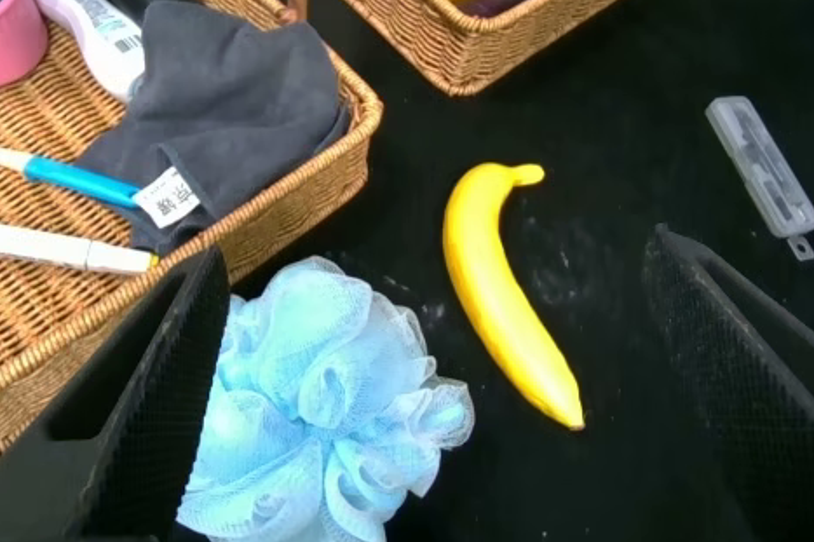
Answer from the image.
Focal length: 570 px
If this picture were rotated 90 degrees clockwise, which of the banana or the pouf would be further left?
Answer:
the pouf
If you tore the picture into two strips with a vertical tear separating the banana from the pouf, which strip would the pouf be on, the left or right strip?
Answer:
left
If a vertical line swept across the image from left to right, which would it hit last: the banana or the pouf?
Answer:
the banana
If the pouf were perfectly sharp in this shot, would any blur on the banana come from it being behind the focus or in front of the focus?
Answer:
behind the focus
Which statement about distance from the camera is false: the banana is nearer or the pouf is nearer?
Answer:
the banana is nearer
